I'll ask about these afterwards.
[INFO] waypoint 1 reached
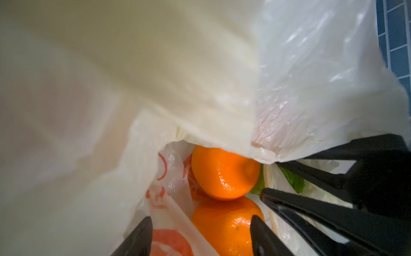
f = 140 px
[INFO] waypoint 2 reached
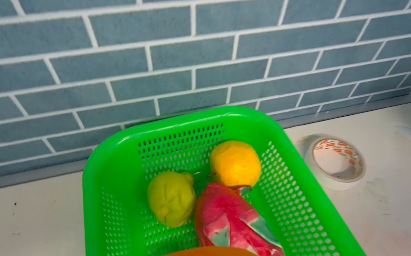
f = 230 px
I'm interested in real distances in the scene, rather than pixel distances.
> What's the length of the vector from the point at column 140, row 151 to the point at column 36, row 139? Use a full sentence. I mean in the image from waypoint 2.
The estimated distance from the point at column 36, row 139 to the point at column 140, row 151 is 18.3 cm.
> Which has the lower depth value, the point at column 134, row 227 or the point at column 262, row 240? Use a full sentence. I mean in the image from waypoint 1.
Checking the point at column 134, row 227 against the point at column 262, row 240, the one with less depth is the point at column 262, row 240.
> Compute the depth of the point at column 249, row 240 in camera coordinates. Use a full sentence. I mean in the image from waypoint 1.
The point at column 249, row 240 is at a depth of 13.4 cm.
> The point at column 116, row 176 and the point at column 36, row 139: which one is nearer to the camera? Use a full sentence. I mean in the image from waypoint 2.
Comparing how far the point at column 116, row 176 and the point at column 36, row 139 are from the camera, the nearer is the point at column 116, row 176.
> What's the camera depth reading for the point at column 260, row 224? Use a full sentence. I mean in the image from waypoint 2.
Seen from the camera, the point at column 260, row 224 lies at a depth of 25.4 cm.
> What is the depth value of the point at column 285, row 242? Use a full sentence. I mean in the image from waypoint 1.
The point at column 285, row 242 sits 14.4 cm from the camera.
